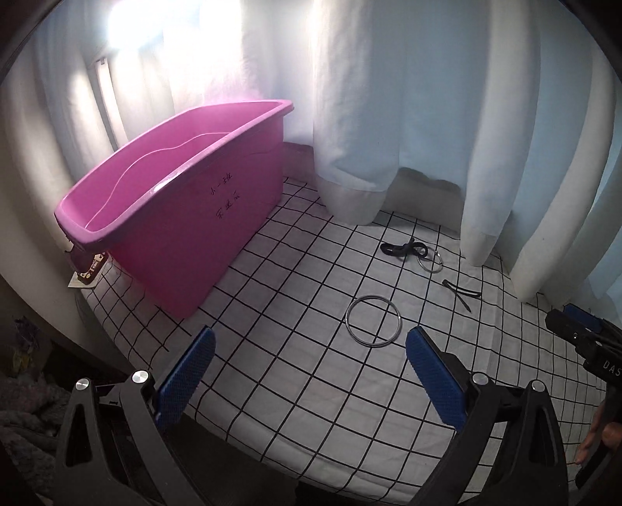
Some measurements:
Input: Range to the spot at x=293, y=346?
Output: 26.7 cm
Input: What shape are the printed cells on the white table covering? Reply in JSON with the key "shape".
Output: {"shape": "square"}
Input: What's the distance from my viewpoint to the pink tub near x=183, y=218?
Output: 21.0 cm
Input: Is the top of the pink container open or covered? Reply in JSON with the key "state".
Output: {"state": "open"}
Input: Find out if the spot at x=133, y=267 is farther than 35 cm from the camera
(yes/no)
Output: no
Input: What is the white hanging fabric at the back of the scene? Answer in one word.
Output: Curtain
Input: How far away from the viewer does the spot at x=443, y=345 sit?
Output: 25.4 cm
